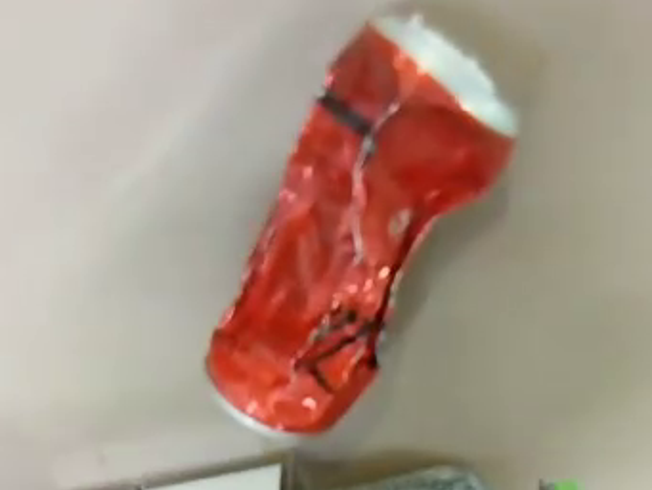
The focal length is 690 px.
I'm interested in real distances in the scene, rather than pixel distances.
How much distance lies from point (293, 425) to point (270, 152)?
3.55 inches

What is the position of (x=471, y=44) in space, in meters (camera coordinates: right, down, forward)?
(0.046, -0.064, 0.214)

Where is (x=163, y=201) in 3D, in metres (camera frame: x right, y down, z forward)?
(-0.057, -0.016, 0.241)

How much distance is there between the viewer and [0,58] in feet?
0.736

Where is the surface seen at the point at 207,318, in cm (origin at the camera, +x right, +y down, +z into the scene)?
(-4.4, 2.7, 25.6)

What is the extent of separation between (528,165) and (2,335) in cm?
21.5

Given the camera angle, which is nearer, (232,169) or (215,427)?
(232,169)

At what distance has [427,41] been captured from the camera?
184 millimetres

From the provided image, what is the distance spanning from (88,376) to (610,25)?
23.5cm

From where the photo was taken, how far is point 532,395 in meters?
0.260

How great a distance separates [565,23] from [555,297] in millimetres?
97

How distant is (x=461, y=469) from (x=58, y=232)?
0.186 metres

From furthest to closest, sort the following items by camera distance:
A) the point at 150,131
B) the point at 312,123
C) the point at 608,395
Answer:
the point at 608,395
the point at 150,131
the point at 312,123

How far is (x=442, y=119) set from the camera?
0.607 ft

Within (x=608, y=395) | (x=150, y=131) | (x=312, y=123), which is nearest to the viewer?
(x=312, y=123)

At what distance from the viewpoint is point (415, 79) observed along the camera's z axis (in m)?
0.180

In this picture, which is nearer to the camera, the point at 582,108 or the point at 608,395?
the point at 582,108

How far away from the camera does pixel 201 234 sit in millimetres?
244

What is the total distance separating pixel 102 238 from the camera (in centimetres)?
24.7

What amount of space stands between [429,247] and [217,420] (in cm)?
11.1

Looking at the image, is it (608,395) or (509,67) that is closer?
(509,67)

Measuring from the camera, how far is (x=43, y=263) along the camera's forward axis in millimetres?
253

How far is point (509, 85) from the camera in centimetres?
21.8
